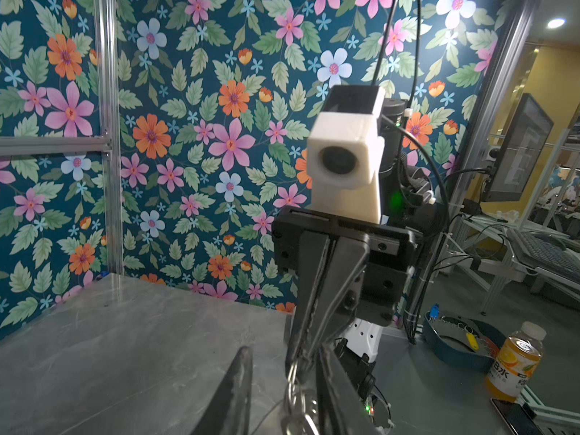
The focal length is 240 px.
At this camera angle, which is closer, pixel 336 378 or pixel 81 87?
pixel 336 378

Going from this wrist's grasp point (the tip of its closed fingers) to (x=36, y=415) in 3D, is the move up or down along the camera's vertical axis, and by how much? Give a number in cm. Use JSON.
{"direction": "down", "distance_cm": 27.3}

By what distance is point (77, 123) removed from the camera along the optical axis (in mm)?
633

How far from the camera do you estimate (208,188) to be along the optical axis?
76.0 cm

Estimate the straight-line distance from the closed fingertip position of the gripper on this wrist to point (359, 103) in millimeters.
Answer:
118

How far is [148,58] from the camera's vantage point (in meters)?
0.67

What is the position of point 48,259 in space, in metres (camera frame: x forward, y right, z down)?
(0.618, -0.630, 0.100)

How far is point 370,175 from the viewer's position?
0.12m

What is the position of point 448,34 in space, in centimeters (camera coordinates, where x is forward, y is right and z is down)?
(60.0, 38.4, -41.5)

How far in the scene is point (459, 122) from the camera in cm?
65.2

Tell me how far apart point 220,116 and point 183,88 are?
12.2 centimetres

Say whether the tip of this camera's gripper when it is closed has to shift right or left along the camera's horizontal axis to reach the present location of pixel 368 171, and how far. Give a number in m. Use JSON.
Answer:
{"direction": "right", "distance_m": 0.042}

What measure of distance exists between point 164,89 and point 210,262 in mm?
516

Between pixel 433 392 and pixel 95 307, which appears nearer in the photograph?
pixel 433 392

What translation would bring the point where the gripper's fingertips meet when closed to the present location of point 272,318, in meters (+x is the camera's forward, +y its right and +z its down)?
(0.657, -0.053, 0.241)

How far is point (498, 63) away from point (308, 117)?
18.14 inches

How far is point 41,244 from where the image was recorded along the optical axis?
1.951 ft

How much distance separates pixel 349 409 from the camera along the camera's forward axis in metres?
0.07

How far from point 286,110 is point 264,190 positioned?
22.4cm

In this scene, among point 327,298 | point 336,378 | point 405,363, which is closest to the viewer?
point 336,378

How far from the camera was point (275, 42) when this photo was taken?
0.63 m

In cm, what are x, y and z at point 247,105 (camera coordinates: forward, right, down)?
(68.0, -12.0, -29.3)

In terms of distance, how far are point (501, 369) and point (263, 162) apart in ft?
2.63

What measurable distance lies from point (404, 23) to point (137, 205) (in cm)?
90.4

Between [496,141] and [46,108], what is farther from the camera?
[496,141]

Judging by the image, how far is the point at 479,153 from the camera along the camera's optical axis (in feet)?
2.11

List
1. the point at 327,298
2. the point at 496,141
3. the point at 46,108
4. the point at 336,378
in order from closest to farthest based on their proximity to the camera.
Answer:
the point at 336,378
the point at 327,298
the point at 46,108
the point at 496,141
